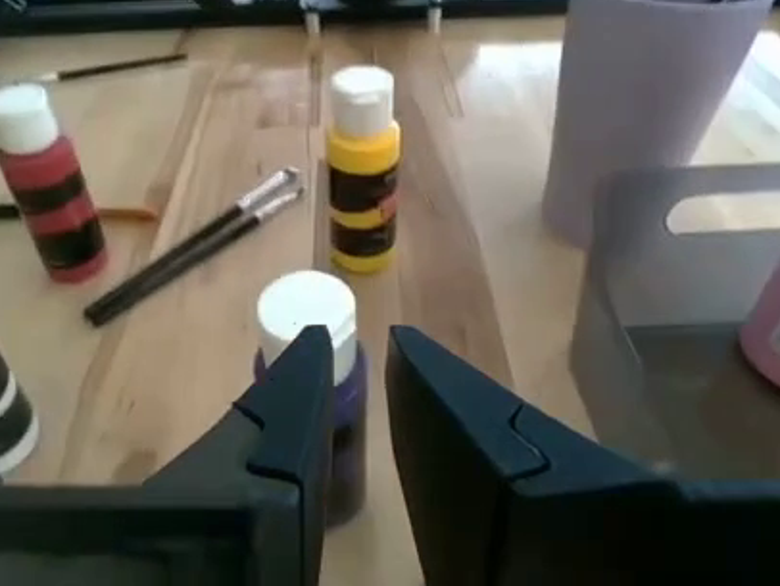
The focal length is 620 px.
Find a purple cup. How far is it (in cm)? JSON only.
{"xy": [656, 41], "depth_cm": 23.7}
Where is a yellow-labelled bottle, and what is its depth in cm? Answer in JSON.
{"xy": [362, 137], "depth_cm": 26.5}
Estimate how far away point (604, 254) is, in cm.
24.8
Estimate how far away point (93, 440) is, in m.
0.25
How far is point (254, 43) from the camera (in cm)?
53.1
